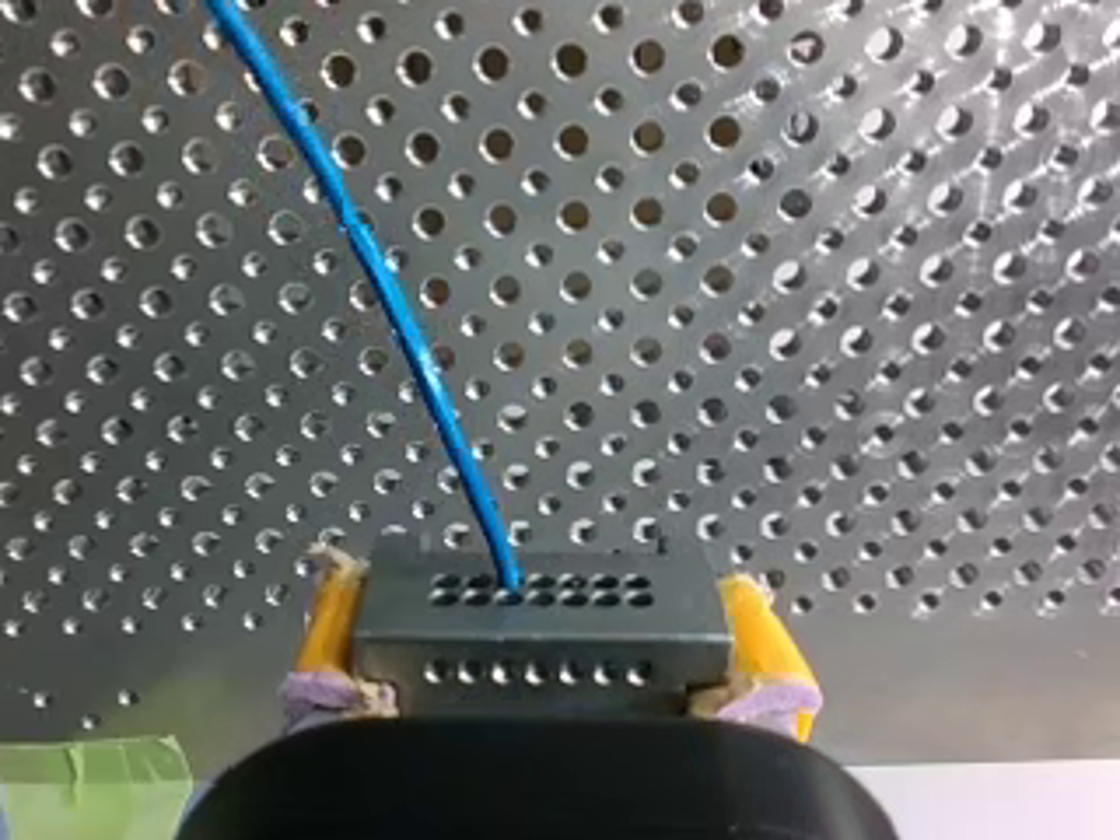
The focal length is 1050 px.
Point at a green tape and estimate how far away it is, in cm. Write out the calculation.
Location: (99, 789)
Edge pixels: (1, 789), (190, 789)
Span in the image = 190 − 1 = 189 px
Real span ≈ 6.9 cm
Depth = focal length × real span ÷ span in the image = 1050 × 6.9 ÷ 189 = 38.3 cm
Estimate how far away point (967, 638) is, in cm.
34.7
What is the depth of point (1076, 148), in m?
0.280
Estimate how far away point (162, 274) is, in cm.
30.0
